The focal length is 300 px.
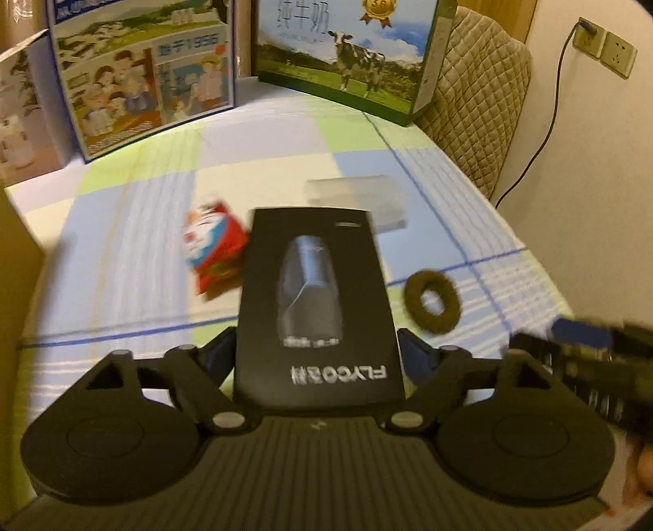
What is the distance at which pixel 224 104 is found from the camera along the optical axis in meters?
0.37

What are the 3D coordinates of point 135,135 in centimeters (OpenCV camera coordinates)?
(-23.1, -15.5, 31.1)

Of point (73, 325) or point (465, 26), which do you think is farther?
point (465, 26)

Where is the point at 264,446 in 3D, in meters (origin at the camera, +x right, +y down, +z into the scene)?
(-0.011, 0.038, 0.052)

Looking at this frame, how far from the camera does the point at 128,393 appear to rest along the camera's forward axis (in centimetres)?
6.1

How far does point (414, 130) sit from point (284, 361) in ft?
1.23

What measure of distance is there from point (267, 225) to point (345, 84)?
325 mm

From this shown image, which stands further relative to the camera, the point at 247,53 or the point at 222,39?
the point at 247,53

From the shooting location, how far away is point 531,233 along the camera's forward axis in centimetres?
69.9

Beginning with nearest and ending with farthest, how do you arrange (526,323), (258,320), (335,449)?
1. (335,449)
2. (258,320)
3. (526,323)

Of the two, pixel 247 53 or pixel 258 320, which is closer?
pixel 258 320

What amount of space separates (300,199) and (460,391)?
0.23 metres

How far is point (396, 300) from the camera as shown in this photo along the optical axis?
0.21 meters

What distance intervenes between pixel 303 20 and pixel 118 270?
40.2 centimetres

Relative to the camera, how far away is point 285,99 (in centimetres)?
40.8

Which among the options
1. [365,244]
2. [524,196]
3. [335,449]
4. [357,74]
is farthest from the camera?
[524,196]

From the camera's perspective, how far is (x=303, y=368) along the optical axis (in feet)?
0.38

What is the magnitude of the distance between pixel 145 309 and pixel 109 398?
147 mm

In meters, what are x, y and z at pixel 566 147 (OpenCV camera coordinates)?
(0.608, -0.272, 0.524)

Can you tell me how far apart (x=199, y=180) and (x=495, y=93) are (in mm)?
681

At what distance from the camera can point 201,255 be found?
6.97 inches

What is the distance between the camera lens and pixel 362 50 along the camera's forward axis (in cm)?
33.6

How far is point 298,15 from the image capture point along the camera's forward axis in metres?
0.34
